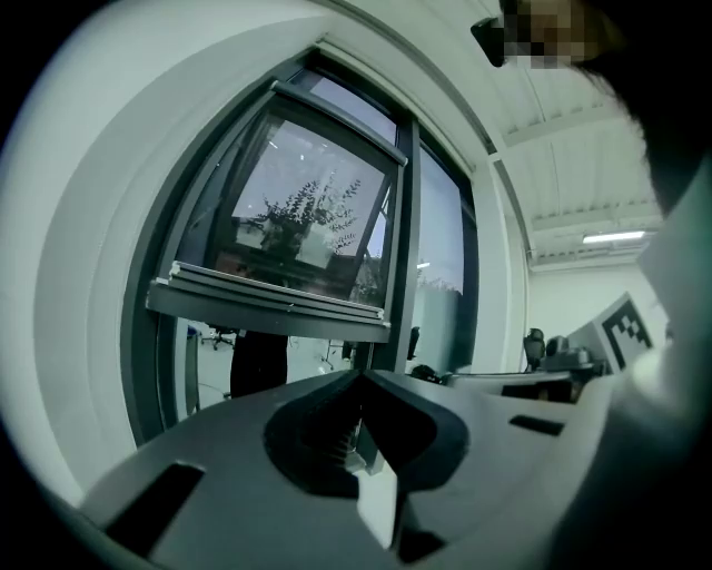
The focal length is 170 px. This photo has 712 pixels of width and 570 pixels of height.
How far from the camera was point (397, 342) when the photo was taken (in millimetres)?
583

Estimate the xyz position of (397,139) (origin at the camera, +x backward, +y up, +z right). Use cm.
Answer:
(-87.2, 93.8, 25.2)

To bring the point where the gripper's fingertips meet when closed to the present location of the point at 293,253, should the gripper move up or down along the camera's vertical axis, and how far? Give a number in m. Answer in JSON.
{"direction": "up", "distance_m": 0.147}

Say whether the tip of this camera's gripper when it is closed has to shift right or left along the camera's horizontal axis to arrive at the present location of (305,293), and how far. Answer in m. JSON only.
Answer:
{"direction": "left", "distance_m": 0.159}

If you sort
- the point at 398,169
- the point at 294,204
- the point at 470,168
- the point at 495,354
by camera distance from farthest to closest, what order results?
1. the point at 470,168
2. the point at 495,354
3. the point at 398,169
4. the point at 294,204

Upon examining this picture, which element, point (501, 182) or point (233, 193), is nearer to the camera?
point (233, 193)

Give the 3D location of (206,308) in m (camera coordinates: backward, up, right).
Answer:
(-0.319, -0.059, -0.365)

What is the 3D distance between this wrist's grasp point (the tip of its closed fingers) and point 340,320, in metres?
0.414

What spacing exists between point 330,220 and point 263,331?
1.317 ft

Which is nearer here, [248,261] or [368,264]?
[248,261]

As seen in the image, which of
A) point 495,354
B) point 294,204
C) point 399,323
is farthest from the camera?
point 495,354

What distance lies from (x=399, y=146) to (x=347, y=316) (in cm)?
103.3

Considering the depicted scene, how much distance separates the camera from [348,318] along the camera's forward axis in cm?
52.3

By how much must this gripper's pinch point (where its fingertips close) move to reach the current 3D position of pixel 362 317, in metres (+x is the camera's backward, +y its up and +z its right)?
(-0.444, -0.058, 0.003)

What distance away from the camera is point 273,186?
446 mm

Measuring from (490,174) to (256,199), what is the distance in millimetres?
1763

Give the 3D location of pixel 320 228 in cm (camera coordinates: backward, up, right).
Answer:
(-52.6, 18.3, -12.3)

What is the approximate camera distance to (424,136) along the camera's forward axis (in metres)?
0.985

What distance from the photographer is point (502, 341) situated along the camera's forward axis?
0.869 metres

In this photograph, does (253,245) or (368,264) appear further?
(368,264)

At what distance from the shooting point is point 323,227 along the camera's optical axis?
0.532 m

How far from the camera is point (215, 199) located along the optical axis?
1.142 ft

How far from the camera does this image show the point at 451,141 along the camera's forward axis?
1.024 m

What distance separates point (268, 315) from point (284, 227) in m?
0.260

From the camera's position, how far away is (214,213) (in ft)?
1.157

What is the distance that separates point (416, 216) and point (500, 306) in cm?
86.9

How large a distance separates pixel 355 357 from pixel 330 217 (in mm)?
584
